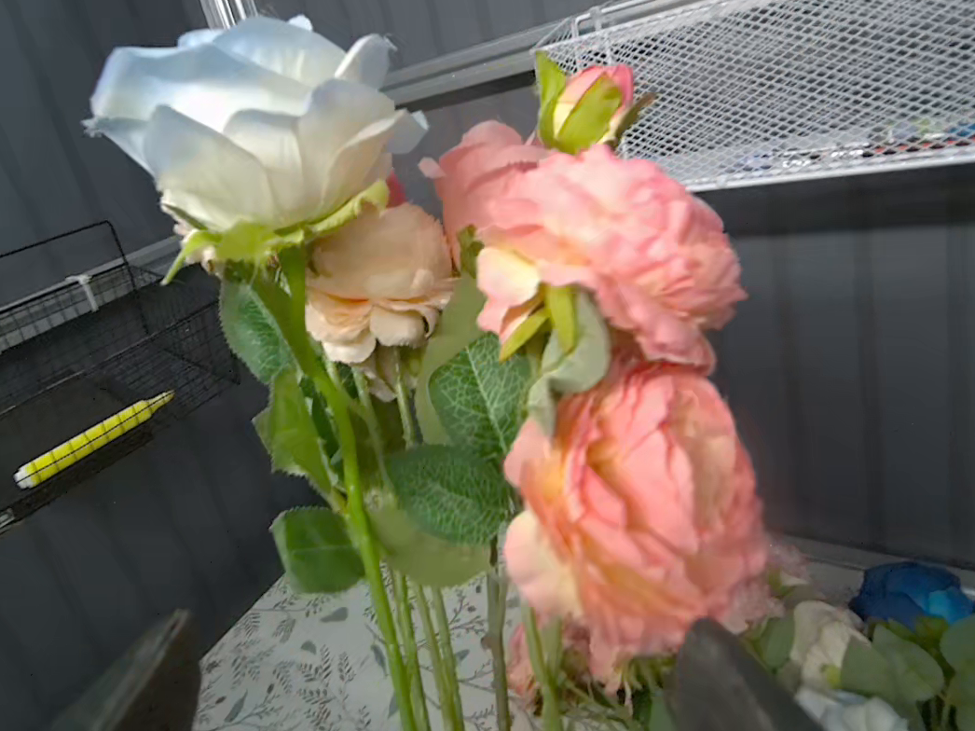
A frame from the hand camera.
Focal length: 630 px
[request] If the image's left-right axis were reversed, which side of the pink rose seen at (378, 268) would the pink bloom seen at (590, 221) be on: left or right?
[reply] left
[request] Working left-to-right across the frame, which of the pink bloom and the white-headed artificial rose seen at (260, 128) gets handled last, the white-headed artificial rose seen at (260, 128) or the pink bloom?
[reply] the pink bloom
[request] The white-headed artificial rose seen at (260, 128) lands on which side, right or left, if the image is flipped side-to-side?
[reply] right
